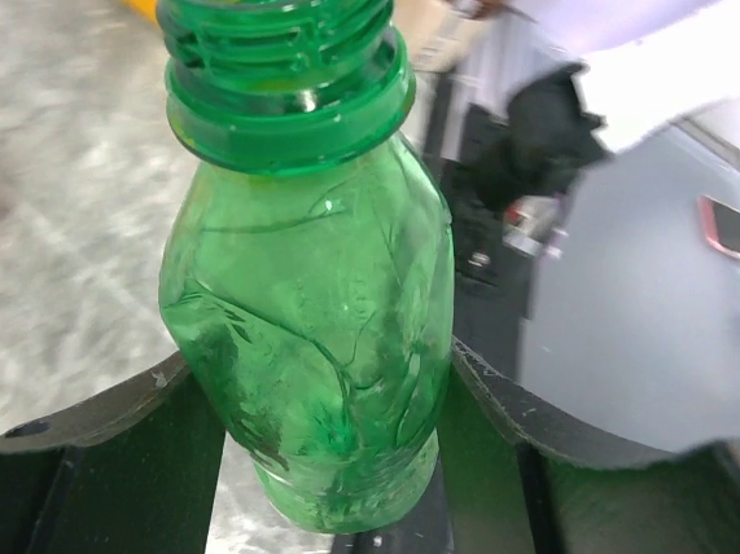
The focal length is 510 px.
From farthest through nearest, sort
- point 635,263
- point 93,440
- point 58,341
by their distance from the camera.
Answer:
1. point 635,263
2. point 58,341
3. point 93,440

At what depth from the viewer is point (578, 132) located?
383mm

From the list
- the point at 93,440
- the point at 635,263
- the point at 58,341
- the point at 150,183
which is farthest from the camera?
the point at 635,263

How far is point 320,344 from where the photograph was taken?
8.0 cm

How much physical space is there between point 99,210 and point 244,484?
31.3cm

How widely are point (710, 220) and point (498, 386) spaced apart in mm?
773

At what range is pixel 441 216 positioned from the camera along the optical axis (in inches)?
3.78

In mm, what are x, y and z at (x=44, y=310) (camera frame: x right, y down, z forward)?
(-206, 21, 313)

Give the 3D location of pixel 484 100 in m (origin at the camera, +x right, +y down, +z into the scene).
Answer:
(0.128, -0.198, 0.573)

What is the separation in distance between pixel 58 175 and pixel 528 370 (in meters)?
0.419

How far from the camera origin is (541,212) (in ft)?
1.733

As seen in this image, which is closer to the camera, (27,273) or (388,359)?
(388,359)

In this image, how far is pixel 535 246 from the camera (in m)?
0.531

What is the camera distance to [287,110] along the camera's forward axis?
6.6 centimetres

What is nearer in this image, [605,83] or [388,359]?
[388,359]

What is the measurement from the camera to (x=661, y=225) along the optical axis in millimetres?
659

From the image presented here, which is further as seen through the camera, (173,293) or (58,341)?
(58,341)

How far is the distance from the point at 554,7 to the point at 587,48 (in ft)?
0.261

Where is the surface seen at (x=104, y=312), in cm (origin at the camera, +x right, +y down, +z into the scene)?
(-17.6, 2.4, 32.9)

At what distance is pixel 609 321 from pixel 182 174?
0.455 m

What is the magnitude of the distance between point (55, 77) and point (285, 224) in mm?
384

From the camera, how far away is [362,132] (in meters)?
0.071

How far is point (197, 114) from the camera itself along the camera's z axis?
7.0 centimetres
